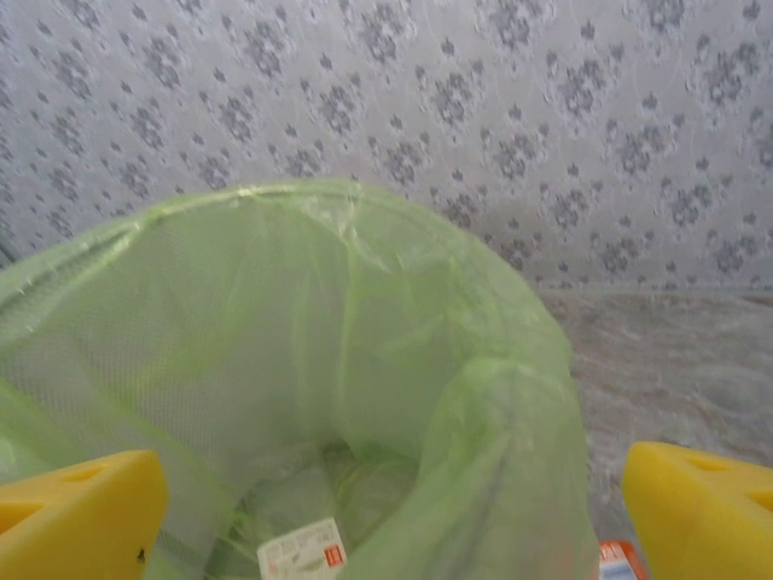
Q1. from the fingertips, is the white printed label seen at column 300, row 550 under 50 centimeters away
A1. yes

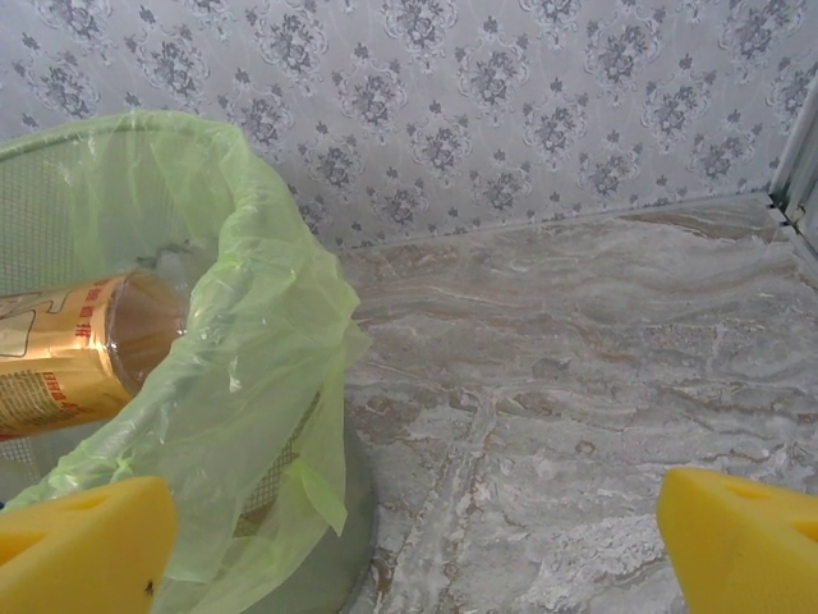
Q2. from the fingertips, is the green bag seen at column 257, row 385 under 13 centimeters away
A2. yes

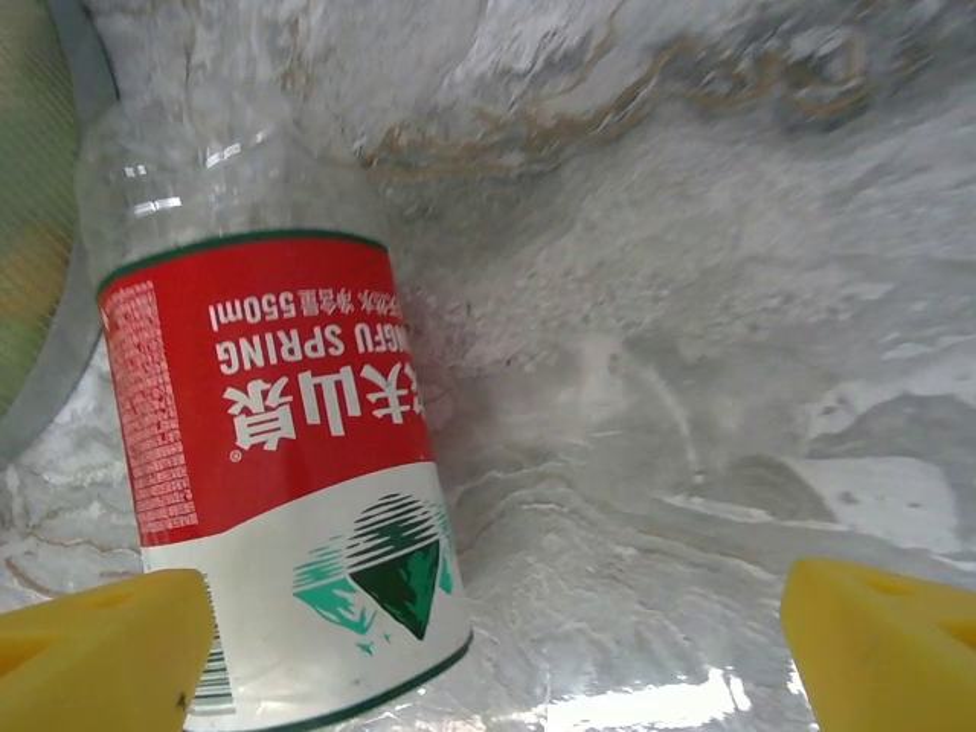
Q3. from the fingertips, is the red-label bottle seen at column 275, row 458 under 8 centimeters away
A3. yes

